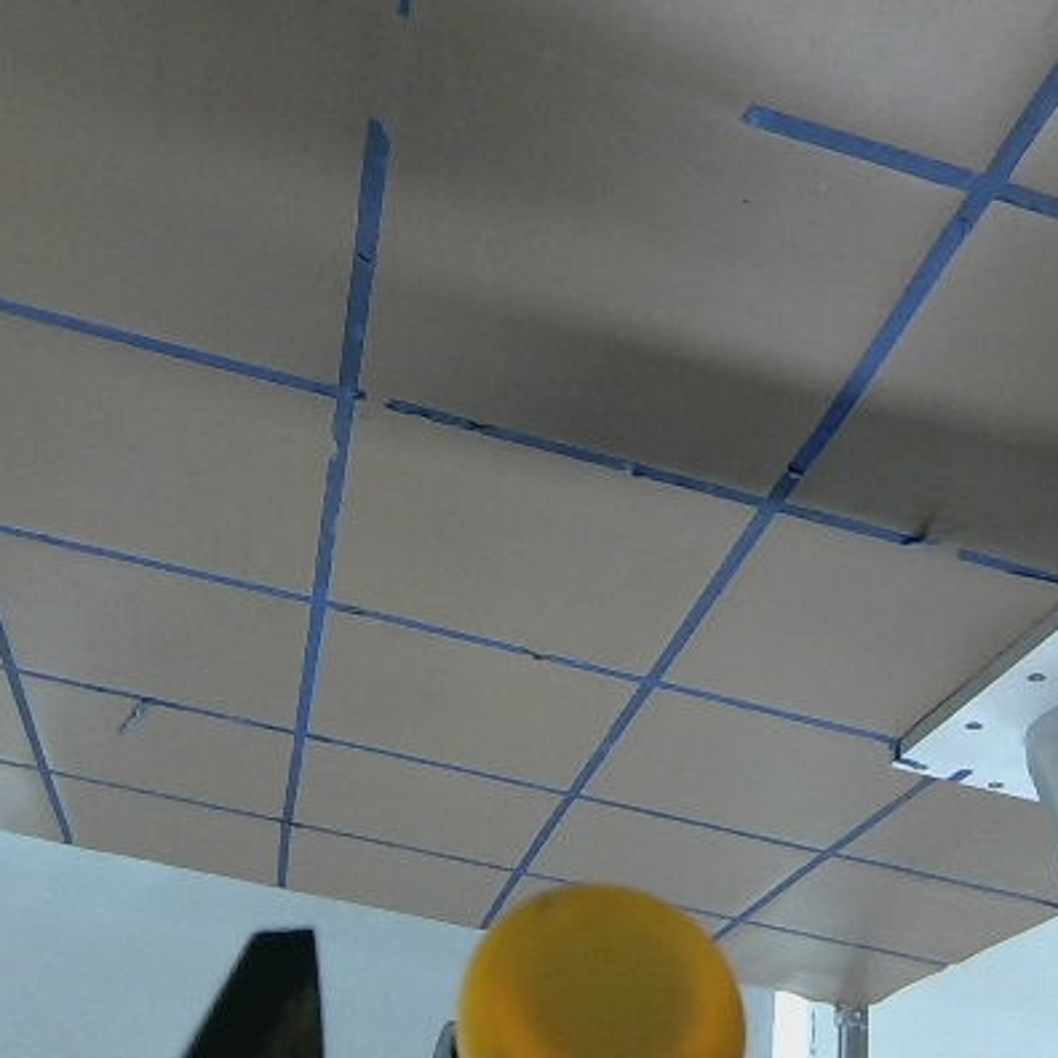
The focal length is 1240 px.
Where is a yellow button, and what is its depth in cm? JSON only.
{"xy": [602, 1035], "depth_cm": 17.7}
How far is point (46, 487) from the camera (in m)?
0.775
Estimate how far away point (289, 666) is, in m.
0.944
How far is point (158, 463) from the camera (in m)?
0.736
